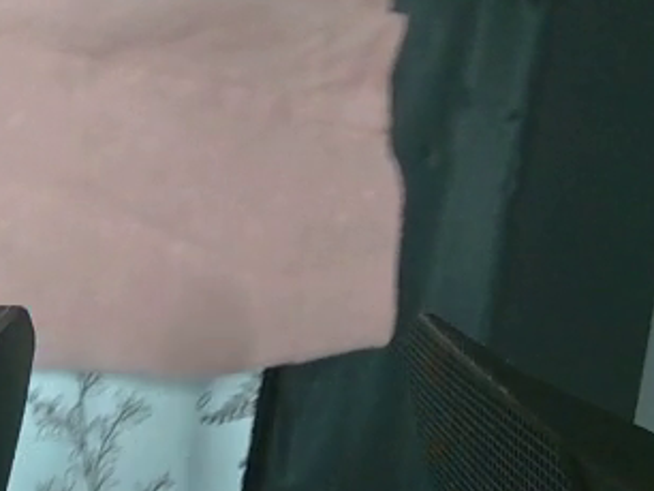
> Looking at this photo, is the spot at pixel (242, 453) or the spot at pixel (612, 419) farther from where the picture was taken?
The spot at pixel (242, 453) is farther.
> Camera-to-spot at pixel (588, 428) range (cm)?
Roughly 10 cm.
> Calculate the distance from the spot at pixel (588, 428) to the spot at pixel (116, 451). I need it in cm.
About 17 cm apart.
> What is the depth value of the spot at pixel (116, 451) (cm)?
The depth is 23 cm.
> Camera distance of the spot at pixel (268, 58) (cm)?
The camera is 24 cm from the spot at pixel (268, 58).
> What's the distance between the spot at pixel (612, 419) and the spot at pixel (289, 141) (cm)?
I get 16 cm.
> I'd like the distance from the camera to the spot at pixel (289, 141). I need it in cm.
Close to 24 cm.
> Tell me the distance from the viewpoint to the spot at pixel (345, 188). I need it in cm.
The spot at pixel (345, 188) sits about 25 cm away.
